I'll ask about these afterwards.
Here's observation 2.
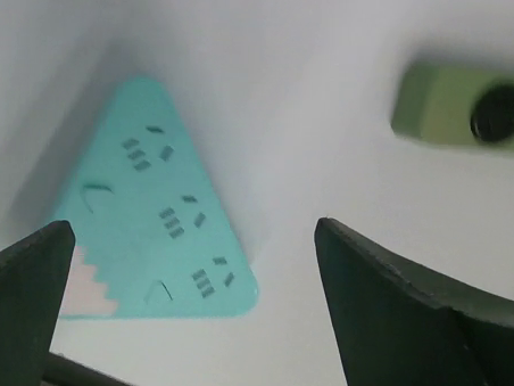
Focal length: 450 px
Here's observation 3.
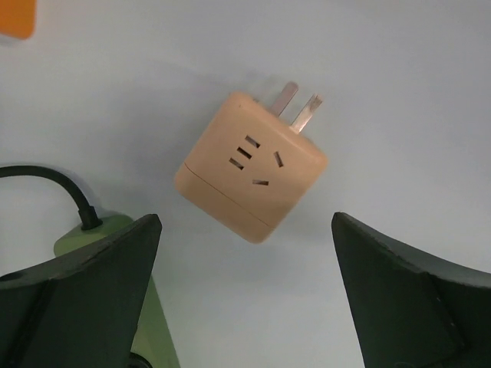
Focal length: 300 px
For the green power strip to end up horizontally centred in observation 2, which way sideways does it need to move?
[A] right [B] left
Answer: [B]
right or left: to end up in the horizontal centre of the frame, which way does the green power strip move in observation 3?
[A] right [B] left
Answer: [A]
